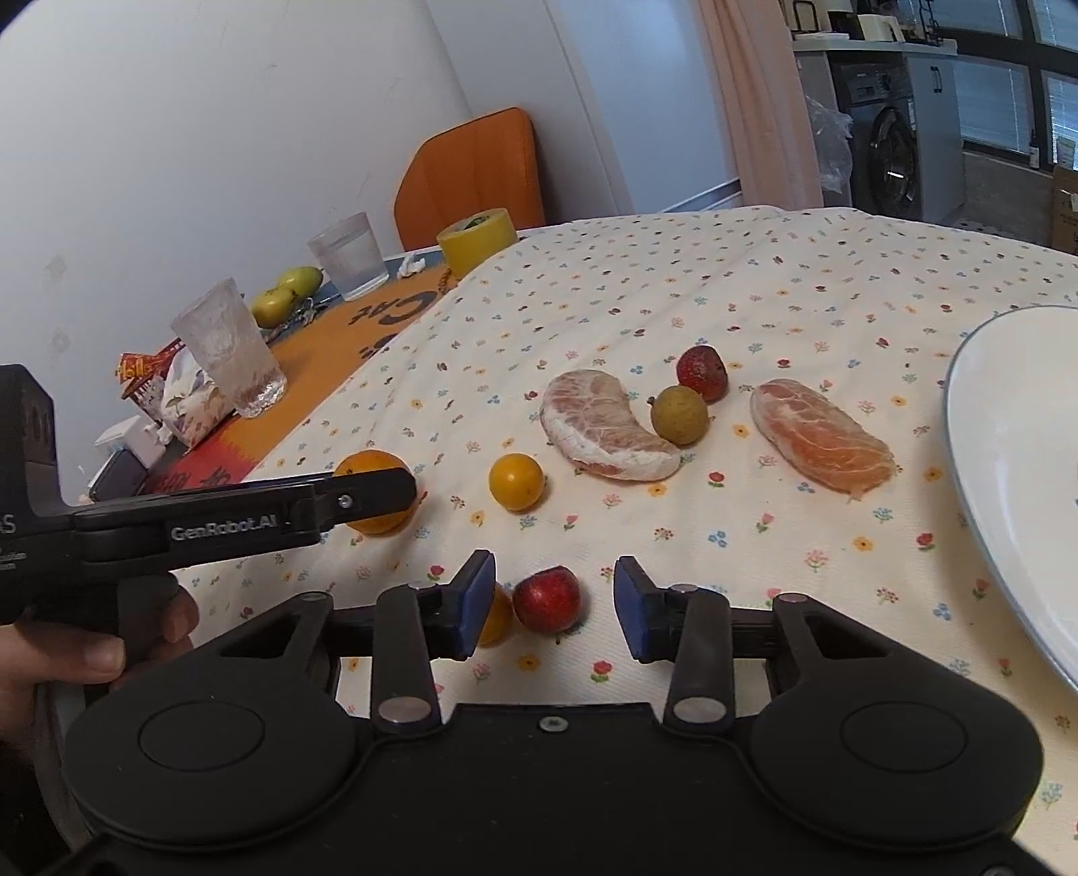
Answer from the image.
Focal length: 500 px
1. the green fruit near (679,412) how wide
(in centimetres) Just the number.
2.6
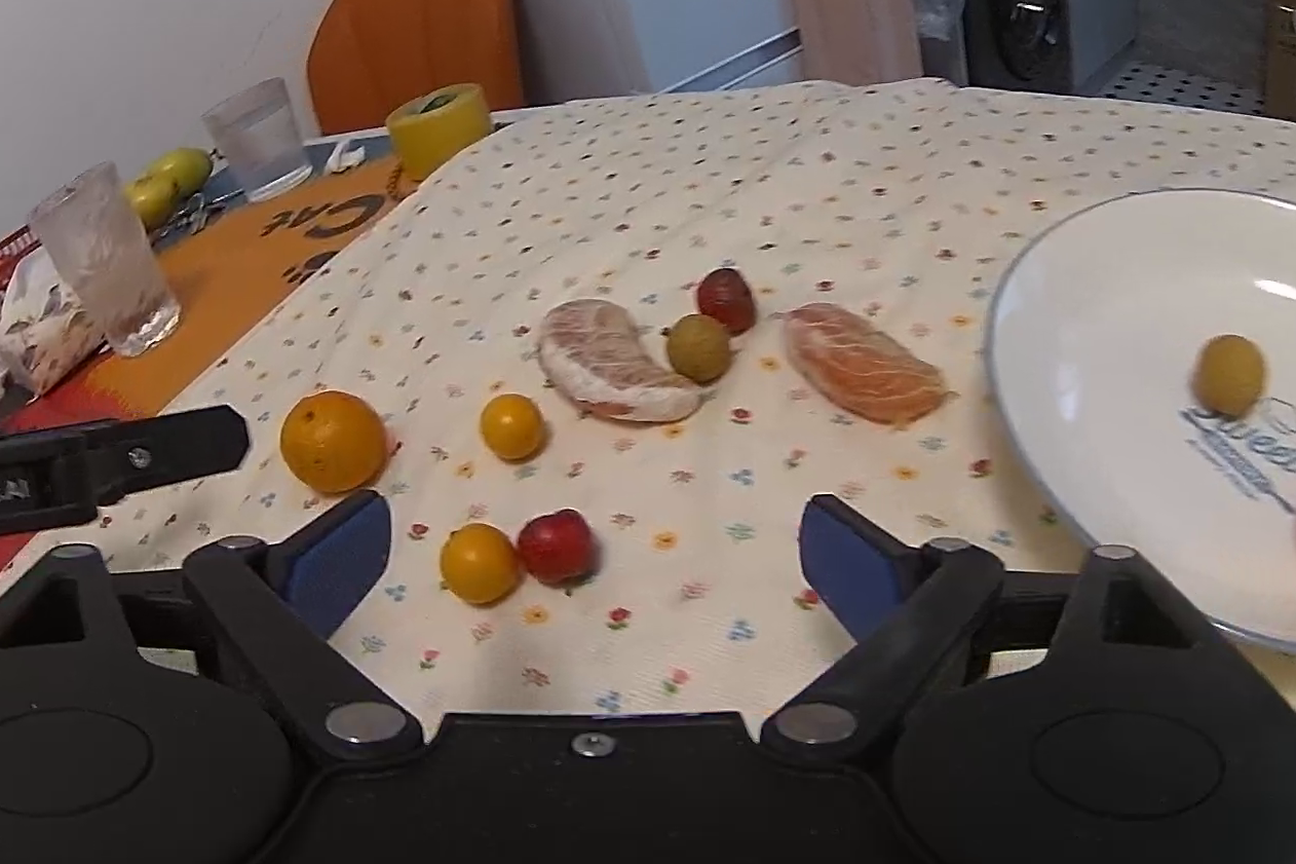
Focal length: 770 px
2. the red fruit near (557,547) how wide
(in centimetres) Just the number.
2.4
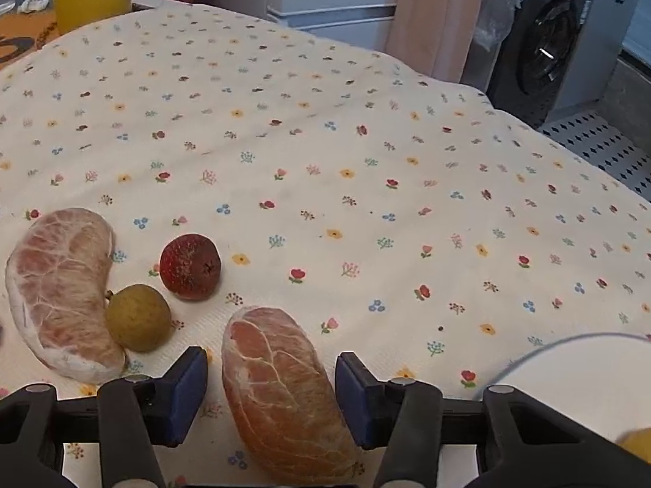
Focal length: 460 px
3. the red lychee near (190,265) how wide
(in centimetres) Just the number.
2.5
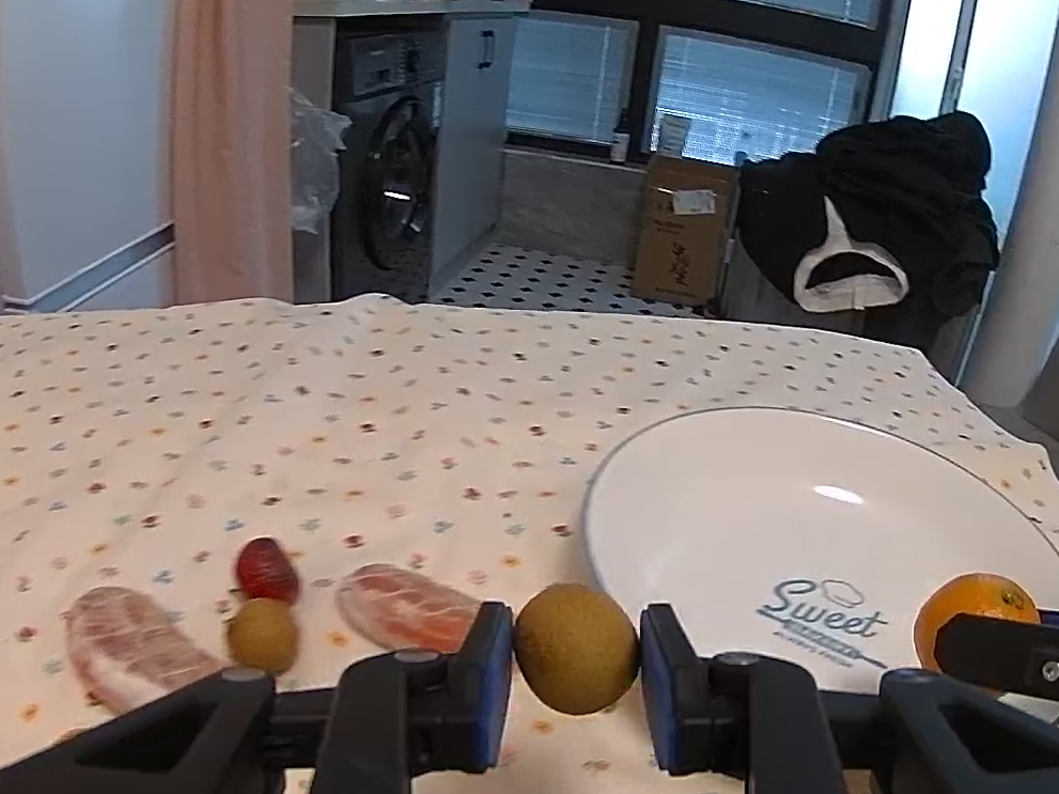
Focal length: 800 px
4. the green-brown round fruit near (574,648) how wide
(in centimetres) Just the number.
2.4
